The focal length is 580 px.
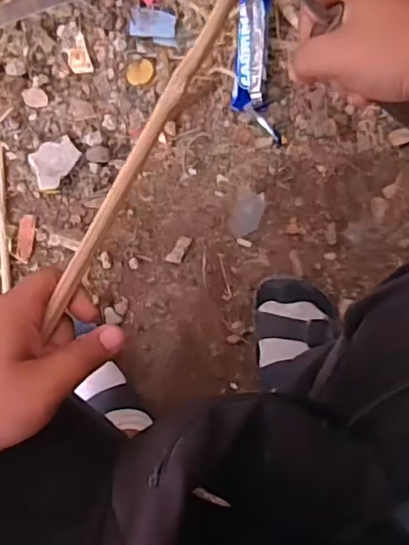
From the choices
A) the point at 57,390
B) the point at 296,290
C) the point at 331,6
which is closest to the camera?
the point at 57,390

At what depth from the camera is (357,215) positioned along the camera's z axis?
78.9 centimetres

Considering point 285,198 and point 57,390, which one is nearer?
point 57,390

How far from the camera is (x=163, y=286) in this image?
795 millimetres

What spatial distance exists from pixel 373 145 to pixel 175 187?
27.6 cm

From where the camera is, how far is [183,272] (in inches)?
31.32

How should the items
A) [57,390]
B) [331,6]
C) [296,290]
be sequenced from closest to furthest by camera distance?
1. [57,390]
2. [331,6]
3. [296,290]

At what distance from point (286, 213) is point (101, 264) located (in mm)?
266

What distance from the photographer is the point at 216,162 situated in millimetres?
814

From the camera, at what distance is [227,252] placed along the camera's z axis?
2.623ft

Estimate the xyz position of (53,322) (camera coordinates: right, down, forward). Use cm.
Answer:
(-9.7, 3.2, 36.8)

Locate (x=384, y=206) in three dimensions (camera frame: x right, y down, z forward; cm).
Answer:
(24.0, -8.7, 79.2)

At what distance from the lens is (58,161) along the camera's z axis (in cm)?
79.5

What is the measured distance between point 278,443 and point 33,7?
70.1cm

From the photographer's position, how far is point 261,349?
2.414ft

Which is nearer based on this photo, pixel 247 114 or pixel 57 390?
pixel 57 390

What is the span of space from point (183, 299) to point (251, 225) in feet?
0.446

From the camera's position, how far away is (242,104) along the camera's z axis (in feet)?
2.616

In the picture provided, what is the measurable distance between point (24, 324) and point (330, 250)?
528 mm

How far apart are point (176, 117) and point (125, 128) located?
0.073 m

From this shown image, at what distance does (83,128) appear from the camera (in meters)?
0.806

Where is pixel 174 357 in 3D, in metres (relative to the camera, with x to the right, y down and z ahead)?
(-0.041, 0.116, 0.789)

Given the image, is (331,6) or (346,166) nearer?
(331,6)
